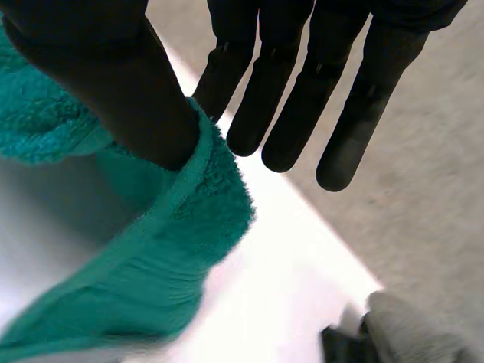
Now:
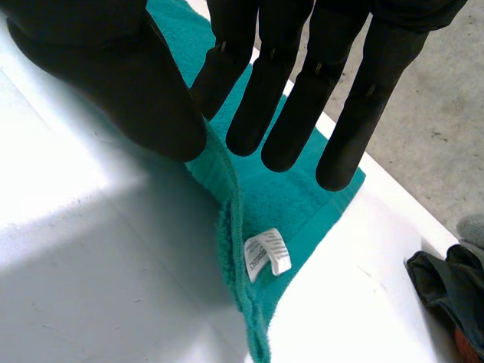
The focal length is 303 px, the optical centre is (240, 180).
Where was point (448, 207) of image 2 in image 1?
[382, 265]
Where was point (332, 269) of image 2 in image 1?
[244, 351]
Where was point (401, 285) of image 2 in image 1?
[310, 356]
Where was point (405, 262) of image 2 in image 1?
[321, 331]
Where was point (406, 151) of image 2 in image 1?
[348, 213]
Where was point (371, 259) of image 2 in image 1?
[285, 334]
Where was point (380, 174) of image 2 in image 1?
[322, 235]
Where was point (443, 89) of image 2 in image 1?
[379, 165]
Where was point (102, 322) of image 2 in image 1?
out of view
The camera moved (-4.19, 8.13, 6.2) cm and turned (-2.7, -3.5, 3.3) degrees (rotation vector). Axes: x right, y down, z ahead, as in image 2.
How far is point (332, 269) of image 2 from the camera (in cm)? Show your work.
Same point in image 1: (244, 351)
Lens distortion: small
With the camera's turn undone = (244, 351) rotated by (2.7, 3.5, -3.3) degrees = (271, 332)
Shift in y = 332 - 269 = 63 px
Pixels from centre = 332 - 180 = 152 px
Depth = (focal length * move down - pixels from centre * move ahead) / shift = (303 * 8.13 - 152 * 6.2) / 63 = (2463.39 - 942.4) / 63 = 1520.99 / 63 = 24.1 cm
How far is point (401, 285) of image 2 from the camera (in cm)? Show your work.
Same point in image 1: (310, 356)
Lens distortion: small
With the camera's turn undone = (310, 356) rotated by (2.7, 3.5, -3.3) degrees = (337, 335)
Shift in x = 337 - 401 = -64 px
Pixels from centre = 337 - 240 = 97 px
Depth = (focal length * move right - pixels from centre * move ahead) / shift = (303 * (-4.19) - 97 * 6.2) / (-64) = (-1269.57 - 601.4) / (-64) = -1870.97 / (-64) = 29.2 cm
